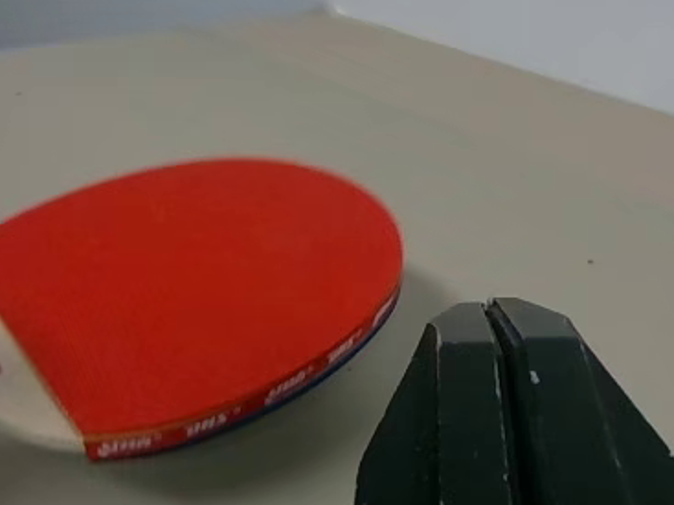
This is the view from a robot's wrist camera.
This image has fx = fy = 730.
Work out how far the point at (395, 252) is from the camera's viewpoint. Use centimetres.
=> 26.7 centimetres.
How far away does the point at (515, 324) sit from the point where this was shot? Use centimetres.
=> 7.9 centimetres.
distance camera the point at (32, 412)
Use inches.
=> 8.7 inches.
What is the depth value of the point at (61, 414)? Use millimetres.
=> 218 millimetres.
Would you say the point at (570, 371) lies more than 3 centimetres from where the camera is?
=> Yes.
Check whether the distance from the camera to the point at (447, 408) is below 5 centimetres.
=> No.
